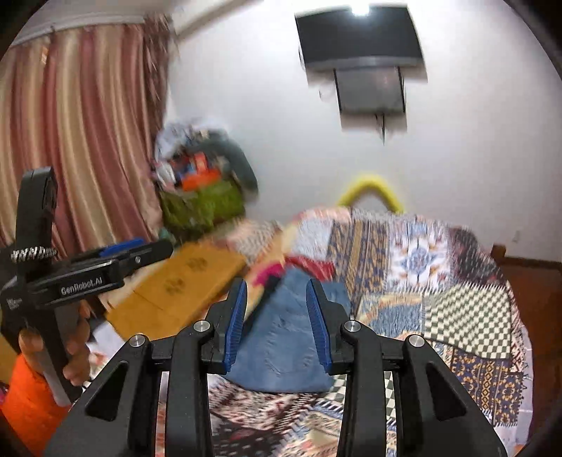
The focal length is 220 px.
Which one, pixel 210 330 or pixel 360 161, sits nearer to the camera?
pixel 210 330

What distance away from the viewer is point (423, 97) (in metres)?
0.857

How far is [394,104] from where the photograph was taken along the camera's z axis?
919 mm

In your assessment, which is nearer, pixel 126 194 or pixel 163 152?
pixel 126 194

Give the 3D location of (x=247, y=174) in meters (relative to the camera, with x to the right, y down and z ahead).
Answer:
(-0.205, -0.432, 1.583)

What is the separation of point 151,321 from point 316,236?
0.593 m

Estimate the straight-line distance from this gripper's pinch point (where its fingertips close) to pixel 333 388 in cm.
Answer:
27.4

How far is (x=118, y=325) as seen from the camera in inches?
20.90

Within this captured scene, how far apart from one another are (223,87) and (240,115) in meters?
0.293

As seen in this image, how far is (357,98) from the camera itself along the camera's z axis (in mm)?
1008

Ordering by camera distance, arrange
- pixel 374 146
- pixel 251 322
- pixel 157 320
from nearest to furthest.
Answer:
pixel 251 322, pixel 157 320, pixel 374 146

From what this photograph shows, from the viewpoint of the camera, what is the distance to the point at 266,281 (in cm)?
59.8

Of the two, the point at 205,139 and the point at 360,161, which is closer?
the point at 360,161

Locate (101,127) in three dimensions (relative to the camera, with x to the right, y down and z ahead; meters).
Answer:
(-1.267, -0.772, 1.065)

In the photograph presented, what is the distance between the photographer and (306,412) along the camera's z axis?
9.30 inches

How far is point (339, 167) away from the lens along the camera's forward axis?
1.346 meters

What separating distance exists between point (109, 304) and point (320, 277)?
1056 mm

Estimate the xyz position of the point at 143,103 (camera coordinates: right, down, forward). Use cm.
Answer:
(-112.0, -109.7, 135.3)

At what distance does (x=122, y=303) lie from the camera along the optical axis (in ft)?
2.041

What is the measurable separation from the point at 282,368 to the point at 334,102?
4.502 ft

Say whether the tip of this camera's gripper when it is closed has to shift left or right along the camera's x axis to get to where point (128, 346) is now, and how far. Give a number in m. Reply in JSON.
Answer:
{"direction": "left", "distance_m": 0.058}

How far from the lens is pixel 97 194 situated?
112.6 centimetres

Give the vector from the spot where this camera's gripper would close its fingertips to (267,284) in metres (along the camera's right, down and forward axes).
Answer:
(-0.022, 0.106, 0.461)

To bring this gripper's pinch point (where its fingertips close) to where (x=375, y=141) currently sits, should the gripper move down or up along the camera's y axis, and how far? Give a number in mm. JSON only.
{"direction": "up", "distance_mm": 594}

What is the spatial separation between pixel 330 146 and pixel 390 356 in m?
1.416

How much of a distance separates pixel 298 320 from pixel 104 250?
39.9 cm

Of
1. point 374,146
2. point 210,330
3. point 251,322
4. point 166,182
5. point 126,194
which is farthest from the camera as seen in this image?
point 166,182
